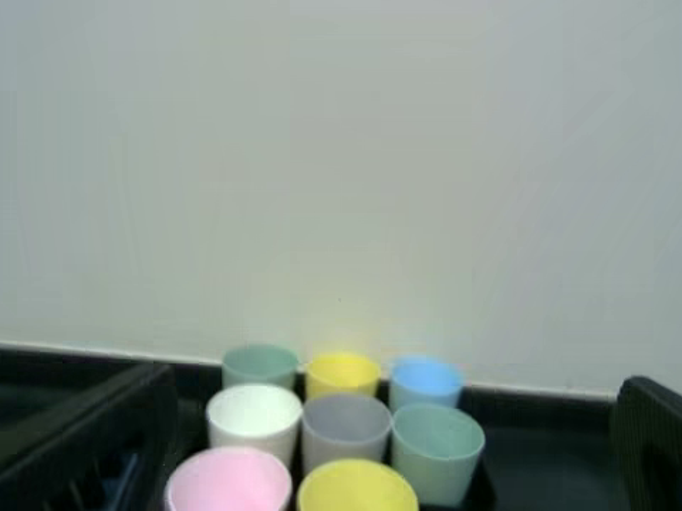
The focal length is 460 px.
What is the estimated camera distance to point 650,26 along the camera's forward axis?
0.45m

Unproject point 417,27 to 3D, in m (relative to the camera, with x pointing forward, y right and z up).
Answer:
(0.463, 0.078, 0.232)

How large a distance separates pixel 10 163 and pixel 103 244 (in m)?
0.12

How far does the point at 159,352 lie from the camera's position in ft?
1.84

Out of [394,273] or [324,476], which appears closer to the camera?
[324,476]

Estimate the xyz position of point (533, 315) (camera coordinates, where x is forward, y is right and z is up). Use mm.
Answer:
(522, 225, -71)

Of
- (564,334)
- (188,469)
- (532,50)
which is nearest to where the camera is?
(188,469)

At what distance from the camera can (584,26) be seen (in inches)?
17.98

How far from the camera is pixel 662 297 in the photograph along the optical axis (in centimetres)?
50.6

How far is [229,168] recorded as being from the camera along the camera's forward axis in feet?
1.66

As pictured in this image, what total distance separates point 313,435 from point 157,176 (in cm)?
32.2

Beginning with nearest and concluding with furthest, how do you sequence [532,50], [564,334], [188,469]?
[188,469], [532,50], [564,334]

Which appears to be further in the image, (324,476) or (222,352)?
(222,352)

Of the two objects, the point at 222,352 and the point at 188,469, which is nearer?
the point at 188,469

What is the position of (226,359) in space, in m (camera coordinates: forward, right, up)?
(0.486, -0.118, -0.108)

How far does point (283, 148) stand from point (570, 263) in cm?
34.3

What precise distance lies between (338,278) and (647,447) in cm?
45.6

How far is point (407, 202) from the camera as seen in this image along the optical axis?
0.51 m

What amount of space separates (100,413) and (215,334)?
494 mm

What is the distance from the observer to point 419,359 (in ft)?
1.68

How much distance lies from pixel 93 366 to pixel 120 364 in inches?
1.24

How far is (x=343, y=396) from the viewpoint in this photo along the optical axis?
0.42 metres

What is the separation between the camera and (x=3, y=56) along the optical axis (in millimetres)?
488
